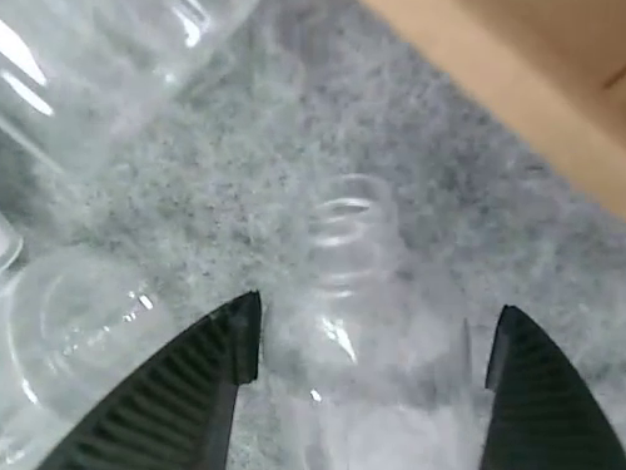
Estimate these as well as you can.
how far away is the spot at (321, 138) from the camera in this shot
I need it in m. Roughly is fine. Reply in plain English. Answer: Its depth is about 0.12 m.
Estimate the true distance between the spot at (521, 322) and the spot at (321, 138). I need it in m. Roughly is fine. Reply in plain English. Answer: It's about 0.06 m.
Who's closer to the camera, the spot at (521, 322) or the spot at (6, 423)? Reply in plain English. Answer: The nearer one is the spot at (521, 322).
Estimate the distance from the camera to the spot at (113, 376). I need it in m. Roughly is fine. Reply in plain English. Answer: About 0.15 m from the camera.
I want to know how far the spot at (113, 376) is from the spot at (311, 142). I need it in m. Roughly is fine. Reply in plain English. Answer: Looks like 0.09 m.
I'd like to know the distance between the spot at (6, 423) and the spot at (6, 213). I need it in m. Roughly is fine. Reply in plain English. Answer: Just about 0.07 m.
